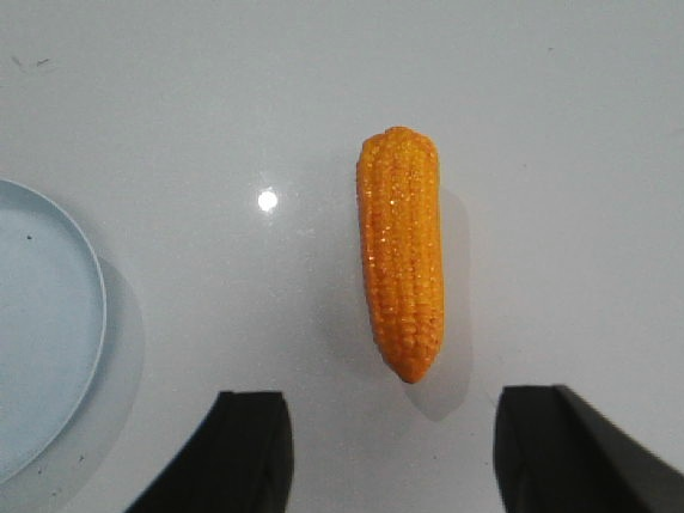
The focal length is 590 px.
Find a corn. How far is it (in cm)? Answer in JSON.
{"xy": [397, 168], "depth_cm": 30.7}
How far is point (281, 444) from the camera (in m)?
0.102
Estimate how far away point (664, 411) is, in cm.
29.0
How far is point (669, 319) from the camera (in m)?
0.306
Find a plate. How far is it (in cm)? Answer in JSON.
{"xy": [52, 280], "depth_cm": 35.5}
